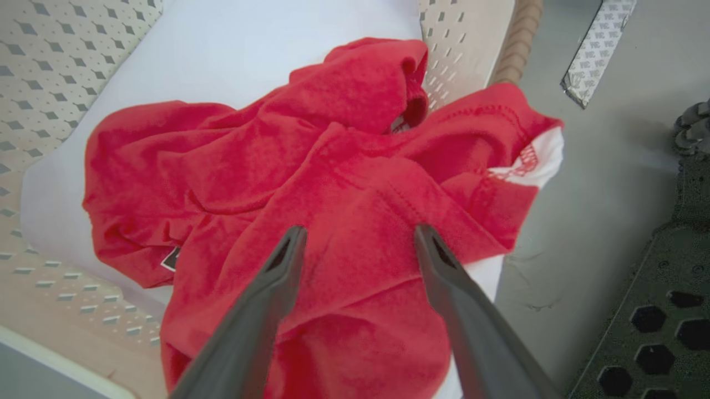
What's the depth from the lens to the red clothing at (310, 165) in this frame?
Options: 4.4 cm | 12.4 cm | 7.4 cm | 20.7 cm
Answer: 12.4 cm
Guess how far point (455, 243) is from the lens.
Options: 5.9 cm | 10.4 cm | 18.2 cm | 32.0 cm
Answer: 10.4 cm
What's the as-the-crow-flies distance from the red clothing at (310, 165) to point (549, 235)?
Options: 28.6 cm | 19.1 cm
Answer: 28.6 cm
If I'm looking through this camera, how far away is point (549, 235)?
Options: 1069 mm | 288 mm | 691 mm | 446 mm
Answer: 288 mm
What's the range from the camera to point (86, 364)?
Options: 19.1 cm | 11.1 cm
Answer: 11.1 cm
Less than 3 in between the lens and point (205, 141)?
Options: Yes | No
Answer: No
